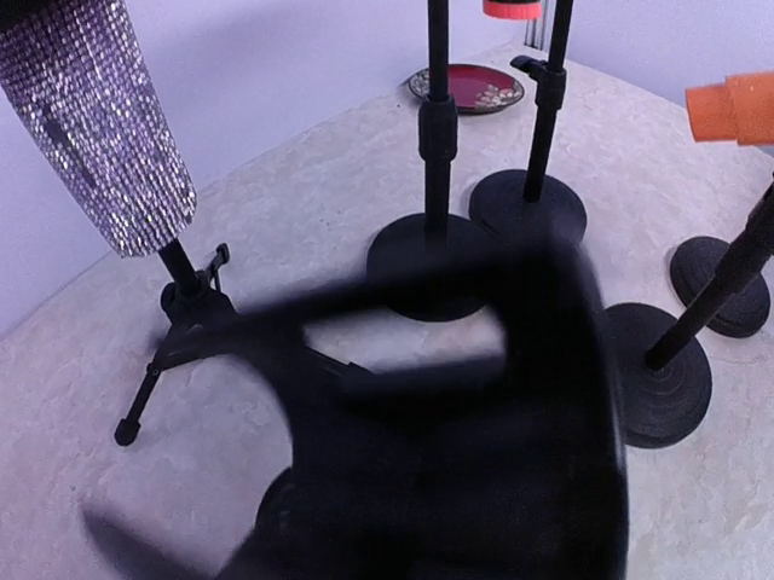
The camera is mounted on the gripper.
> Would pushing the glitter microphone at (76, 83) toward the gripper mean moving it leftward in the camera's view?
no
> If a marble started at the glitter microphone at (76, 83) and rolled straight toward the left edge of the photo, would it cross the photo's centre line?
no
